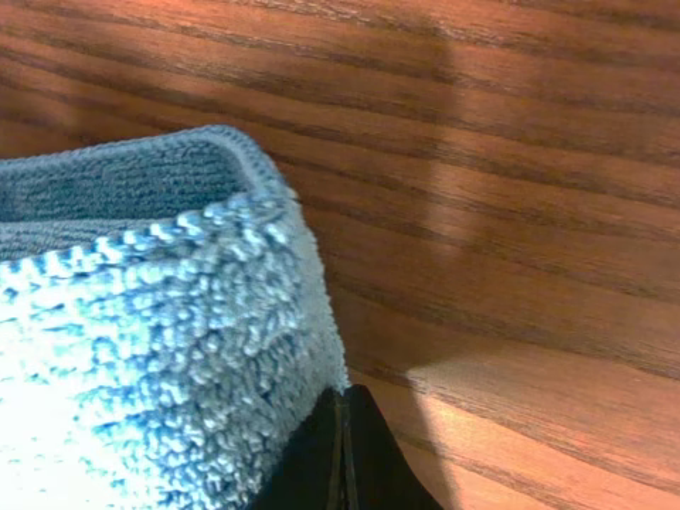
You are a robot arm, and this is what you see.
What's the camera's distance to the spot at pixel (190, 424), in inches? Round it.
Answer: ~3 inches
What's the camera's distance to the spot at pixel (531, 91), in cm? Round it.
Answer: ~7 centimetres
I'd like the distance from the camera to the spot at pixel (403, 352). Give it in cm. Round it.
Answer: ~10 centimetres
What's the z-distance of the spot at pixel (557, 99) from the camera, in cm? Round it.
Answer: ~7 centimetres
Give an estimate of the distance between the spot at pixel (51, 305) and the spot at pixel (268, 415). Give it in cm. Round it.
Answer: ~4 centimetres
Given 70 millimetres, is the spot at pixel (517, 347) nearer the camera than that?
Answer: No
